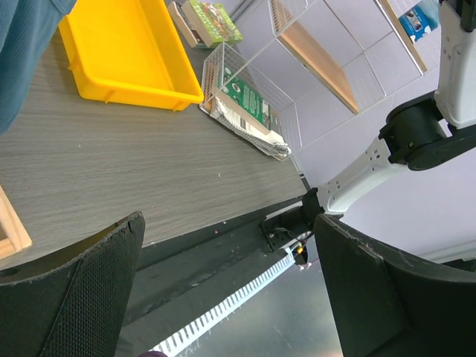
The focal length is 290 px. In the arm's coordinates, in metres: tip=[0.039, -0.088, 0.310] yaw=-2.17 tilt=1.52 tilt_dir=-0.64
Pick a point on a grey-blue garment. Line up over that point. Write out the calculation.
Grey-blue garment: pixel (28, 21)
Where the gripper would land: (53, 312)
Offset right in the image ~ -0.128 m
Offset up in the image ~ 0.141 m
Image right, in the arm's axes = (cos(yaw), sin(yaw)) = (cos(-2.17), sin(-2.17)) = (-0.564, -0.826)
Image up, in the arm's axes = (-sin(yaw), cos(yaw)) = (0.826, -0.564)
Move = offset right * image right + offset up * image up = -0.128 * (-0.564, -0.826) + 0.141 * (0.826, -0.564) = (0.189, 0.026) m
Target = tip + move = (0.039, -0.088) + (0.189, 0.026) = (0.228, -0.062) m
Distance to move = sqrt(0.189**2 + 0.026**2) = 0.191 m
Lined up to begin with (within 0.02 m)? 0.191 >= 0.02, so no
